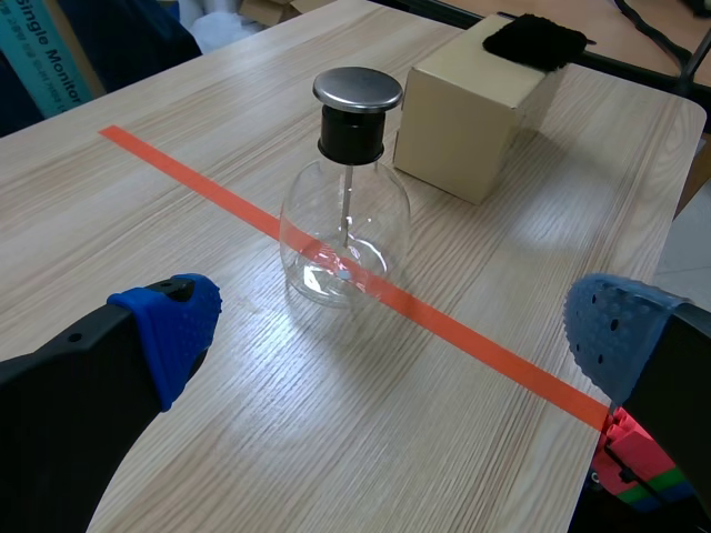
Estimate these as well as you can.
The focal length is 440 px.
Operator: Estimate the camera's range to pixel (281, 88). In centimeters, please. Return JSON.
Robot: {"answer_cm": 52.9}
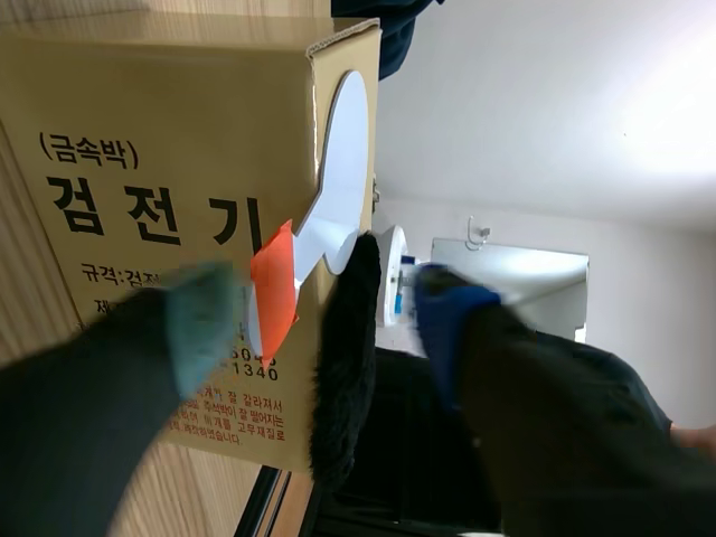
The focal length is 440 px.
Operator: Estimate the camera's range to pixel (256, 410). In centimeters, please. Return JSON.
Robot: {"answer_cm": 17.3}
